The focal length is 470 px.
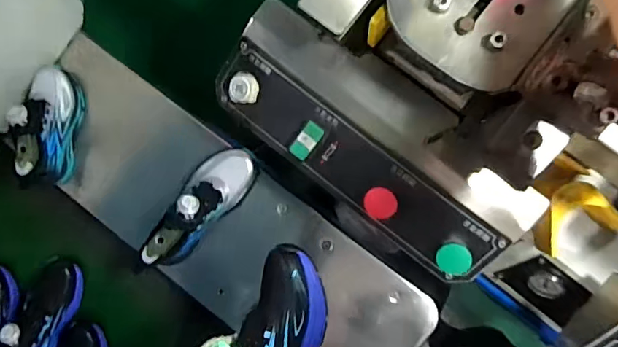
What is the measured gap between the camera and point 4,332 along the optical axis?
2.299 feet

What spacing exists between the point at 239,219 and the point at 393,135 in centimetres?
31.5

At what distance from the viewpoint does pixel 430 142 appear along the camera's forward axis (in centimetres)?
59.4

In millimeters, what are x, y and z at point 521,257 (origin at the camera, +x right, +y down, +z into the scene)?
(322, 129, 766)

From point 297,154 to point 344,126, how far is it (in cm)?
7.1

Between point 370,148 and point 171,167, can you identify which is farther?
point 171,167

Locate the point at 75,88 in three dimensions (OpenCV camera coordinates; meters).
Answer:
(-0.397, -0.145, 0.764)

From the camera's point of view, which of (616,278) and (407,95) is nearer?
(407,95)

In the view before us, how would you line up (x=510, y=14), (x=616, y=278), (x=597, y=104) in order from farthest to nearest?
1. (x=616, y=278)
2. (x=510, y=14)
3. (x=597, y=104)

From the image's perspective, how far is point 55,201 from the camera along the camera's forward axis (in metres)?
0.815

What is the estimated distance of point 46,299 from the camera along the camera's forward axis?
0.746 metres

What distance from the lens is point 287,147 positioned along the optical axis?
2.029 ft

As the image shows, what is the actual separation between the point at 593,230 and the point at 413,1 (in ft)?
1.462

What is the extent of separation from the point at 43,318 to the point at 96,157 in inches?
11.16

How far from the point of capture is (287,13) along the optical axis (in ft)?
1.934

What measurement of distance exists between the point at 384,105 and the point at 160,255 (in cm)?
38.9

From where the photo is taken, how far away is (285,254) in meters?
0.532

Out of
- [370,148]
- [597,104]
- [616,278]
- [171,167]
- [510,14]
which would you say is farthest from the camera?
[171,167]

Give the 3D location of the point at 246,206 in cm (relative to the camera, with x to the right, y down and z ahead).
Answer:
(-10.6, 5.6, 79.0)

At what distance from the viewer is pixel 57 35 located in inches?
29.17

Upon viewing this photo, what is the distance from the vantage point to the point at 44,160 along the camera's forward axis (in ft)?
2.368

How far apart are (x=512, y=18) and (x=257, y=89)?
29.8 cm

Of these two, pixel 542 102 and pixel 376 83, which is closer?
pixel 542 102
